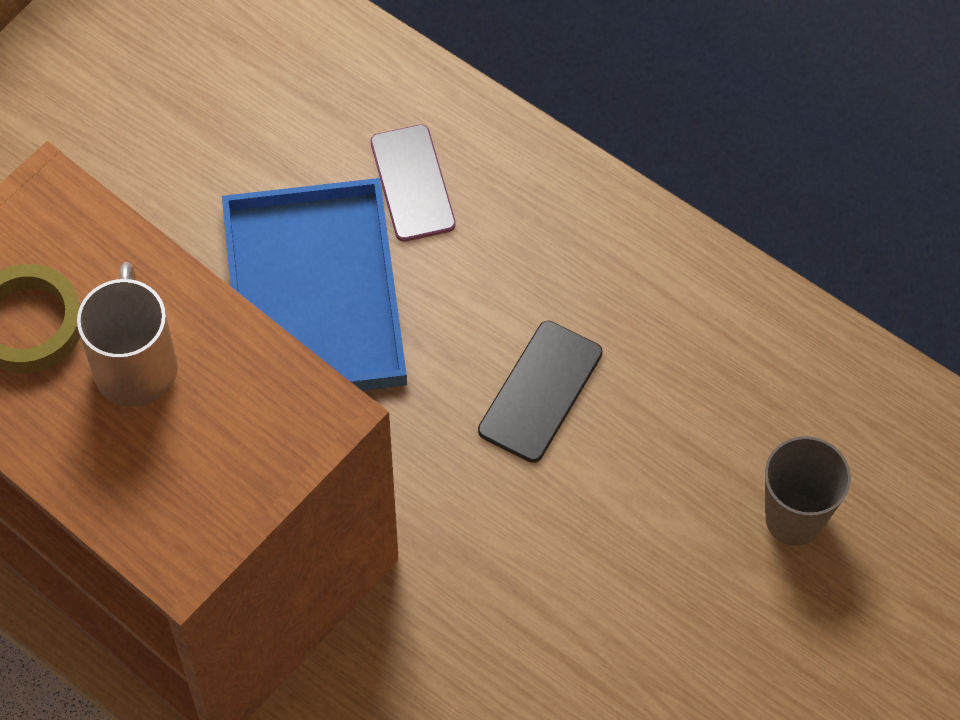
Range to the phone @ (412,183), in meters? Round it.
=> About 2.8 meters from the camera.
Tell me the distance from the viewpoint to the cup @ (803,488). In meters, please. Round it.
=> Estimated at 2.6 meters.
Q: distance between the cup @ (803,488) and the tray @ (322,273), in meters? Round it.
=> The distance is about 0.6 meters.
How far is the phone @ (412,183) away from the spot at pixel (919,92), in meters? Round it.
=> About 0.6 meters, straight-line.
